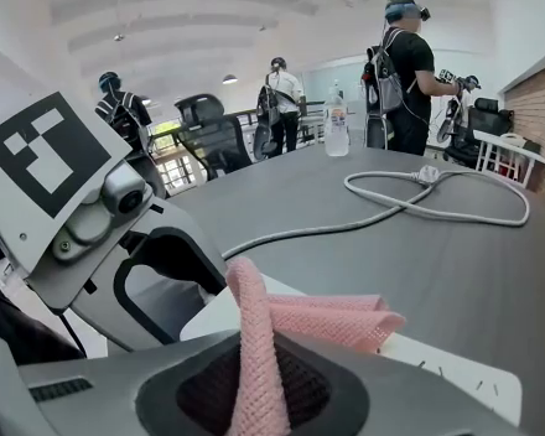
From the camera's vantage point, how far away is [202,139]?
1.146m

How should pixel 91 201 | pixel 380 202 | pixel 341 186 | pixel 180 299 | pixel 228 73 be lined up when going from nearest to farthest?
pixel 91 201 < pixel 180 299 < pixel 380 202 < pixel 341 186 < pixel 228 73

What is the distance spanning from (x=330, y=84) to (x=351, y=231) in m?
5.716

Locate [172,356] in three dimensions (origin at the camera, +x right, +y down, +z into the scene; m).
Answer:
(-0.039, 0.054, 0.056)

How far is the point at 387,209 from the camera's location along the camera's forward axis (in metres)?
0.266

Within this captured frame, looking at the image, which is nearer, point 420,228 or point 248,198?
point 420,228

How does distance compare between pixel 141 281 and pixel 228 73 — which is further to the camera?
pixel 228 73

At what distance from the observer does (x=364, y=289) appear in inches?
6.19

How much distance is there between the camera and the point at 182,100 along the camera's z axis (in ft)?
3.100

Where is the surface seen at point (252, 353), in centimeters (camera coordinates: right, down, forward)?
(-0.9, 6.3, 7.3)

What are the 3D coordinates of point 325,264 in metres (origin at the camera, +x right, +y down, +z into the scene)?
(0.057, 0.049, 0.192)

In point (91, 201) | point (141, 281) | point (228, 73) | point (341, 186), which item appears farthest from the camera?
point (228, 73)

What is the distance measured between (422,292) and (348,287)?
72mm

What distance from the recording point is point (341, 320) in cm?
10.3

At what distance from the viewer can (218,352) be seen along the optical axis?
0.221 feet

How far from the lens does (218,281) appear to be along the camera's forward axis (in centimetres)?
15.2

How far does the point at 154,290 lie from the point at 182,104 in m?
1.161

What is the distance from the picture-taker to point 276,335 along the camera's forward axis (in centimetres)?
8.5

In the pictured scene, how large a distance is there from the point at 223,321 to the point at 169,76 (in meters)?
5.862

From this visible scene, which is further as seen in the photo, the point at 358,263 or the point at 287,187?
the point at 287,187

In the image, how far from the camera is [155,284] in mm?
197

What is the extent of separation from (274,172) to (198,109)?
840 mm

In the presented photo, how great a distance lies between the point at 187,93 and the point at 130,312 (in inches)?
227.85
